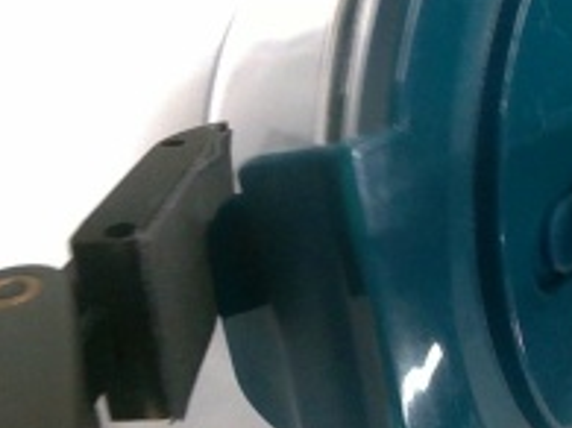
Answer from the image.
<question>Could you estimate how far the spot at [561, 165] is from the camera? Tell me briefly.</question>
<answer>The distance from the camera to the spot at [561, 165] is 9.3 cm.</answer>
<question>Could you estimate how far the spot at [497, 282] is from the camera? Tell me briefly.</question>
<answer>The distance from the camera to the spot at [497, 282] is 8.6 cm.</answer>
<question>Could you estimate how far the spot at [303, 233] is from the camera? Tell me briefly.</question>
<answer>The distance from the camera to the spot at [303, 233] is 8.0 cm.</answer>
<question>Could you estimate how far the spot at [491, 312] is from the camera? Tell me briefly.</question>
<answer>The distance from the camera to the spot at [491, 312] is 8.8 cm.</answer>
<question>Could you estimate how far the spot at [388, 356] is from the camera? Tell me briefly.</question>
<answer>The distance from the camera to the spot at [388, 356] is 7.7 cm.</answer>
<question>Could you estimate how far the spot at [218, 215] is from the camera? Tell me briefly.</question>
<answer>The distance from the camera to the spot at [218, 215] is 9.6 cm.</answer>
